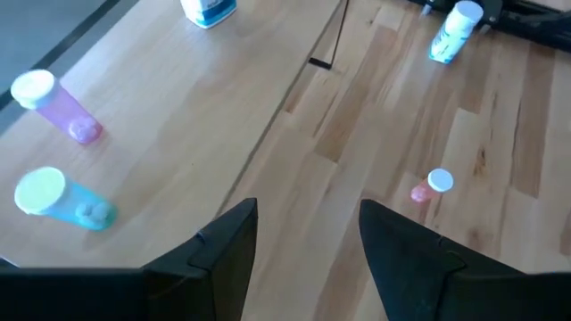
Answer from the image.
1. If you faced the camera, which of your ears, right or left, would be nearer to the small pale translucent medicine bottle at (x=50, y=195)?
right
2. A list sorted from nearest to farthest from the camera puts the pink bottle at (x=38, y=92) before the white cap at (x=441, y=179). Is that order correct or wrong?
correct
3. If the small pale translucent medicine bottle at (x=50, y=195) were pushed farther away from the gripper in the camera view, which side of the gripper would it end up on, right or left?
left
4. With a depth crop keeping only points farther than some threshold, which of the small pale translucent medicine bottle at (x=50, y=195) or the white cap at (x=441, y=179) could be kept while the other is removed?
the white cap
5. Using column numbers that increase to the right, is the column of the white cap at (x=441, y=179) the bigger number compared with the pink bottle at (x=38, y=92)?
yes
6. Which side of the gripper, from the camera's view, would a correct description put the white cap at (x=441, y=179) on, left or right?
right
